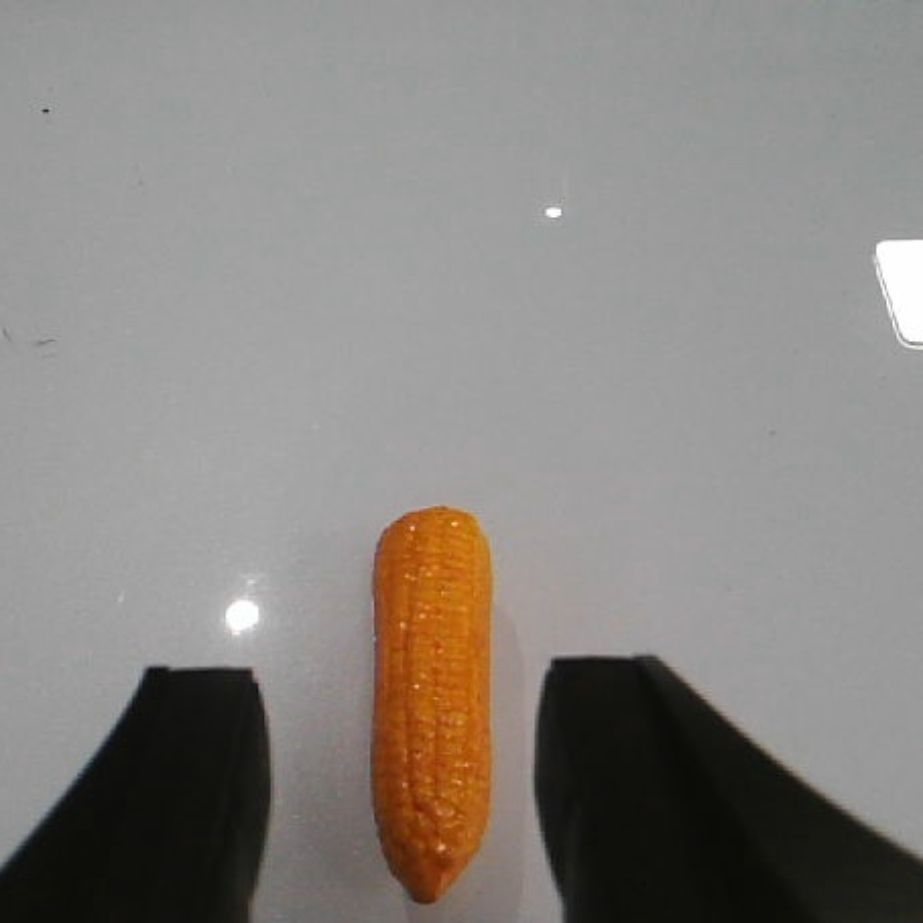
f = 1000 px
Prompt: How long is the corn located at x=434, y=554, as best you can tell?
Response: ~13.5 centimetres

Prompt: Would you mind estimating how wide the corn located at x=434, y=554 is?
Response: ~3.7 centimetres

